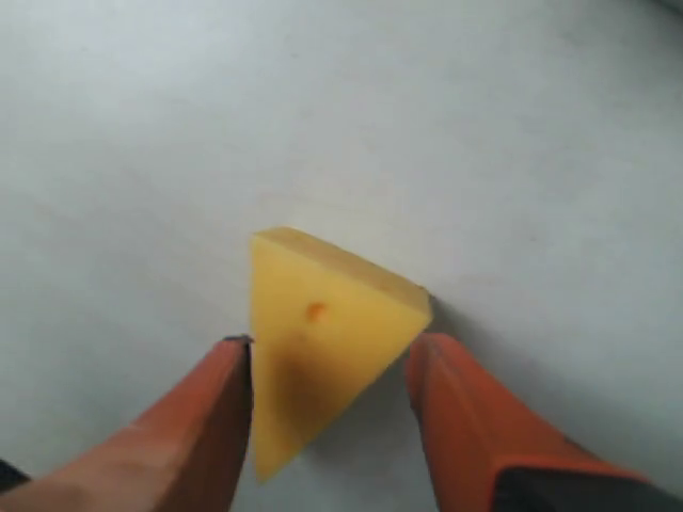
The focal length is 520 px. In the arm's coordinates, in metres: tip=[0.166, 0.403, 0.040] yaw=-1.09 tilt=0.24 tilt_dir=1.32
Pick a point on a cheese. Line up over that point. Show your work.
Cheese: pixel (321, 321)
Going straight down, the gripper lands at: (348, 343)
Error right in the image ≈ -0.008 m
Error up in the image ≈ 0.005 m
Image right, in the arm's axes = (cos(yaw), sin(yaw)) = (cos(-1.09), sin(-1.09)) = (0.462, -0.887)
Image up, in the arm's axes = (-sin(yaw), cos(yaw)) = (0.887, 0.462)
Move = error right × image right + error up × image up = -0.008 × (0.462, -0.887) + 0.005 × (0.887, 0.462) = (0.001, 0.009) m
Target = tip + move = (0.166, 0.403) + (0.001, 0.009) = (0.167, 0.412) m
Distance to move = √(0.001² + 0.009²) = 0.009 m
Lined up already (within 0.02 m)? 0.009 < 0.02, so yes
